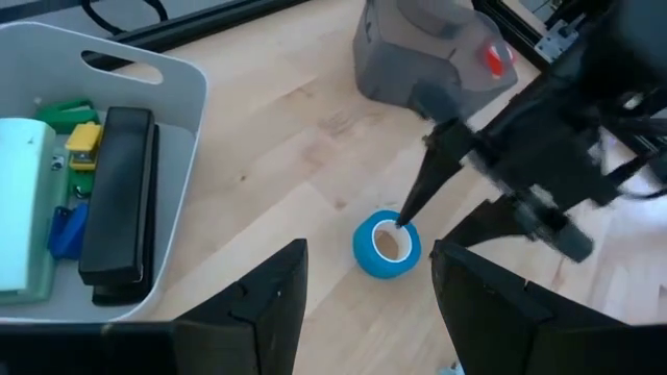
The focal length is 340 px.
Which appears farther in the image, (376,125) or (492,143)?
(376,125)

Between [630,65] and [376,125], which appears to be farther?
[376,125]

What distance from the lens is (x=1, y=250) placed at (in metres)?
0.198

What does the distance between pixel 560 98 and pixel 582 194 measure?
0.071 meters

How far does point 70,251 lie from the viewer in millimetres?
228

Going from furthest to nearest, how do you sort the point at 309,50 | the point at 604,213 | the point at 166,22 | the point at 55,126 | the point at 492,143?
the point at 604,213 → the point at 309,50 → the point at 166,22 → the point at 55,126 → the point at 492,143

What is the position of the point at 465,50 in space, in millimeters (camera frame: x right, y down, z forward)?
(203, -221, 527)

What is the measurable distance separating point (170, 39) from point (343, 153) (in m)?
0.221

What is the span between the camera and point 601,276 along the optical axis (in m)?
0.430

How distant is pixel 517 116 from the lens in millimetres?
242

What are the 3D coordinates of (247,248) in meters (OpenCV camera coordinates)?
(-0.077, 0.050, 0.294)

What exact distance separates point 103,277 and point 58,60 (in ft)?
0.578

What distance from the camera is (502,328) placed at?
0.069m

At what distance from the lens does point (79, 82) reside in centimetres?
27.4

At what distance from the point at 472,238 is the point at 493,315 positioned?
218 mm

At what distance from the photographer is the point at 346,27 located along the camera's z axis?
0.486m

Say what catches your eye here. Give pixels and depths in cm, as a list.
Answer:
- black stapler (120, 198): 21.9 cm
- white bin (157, 95): 28.7 cm

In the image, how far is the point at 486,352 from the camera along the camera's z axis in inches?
2.96
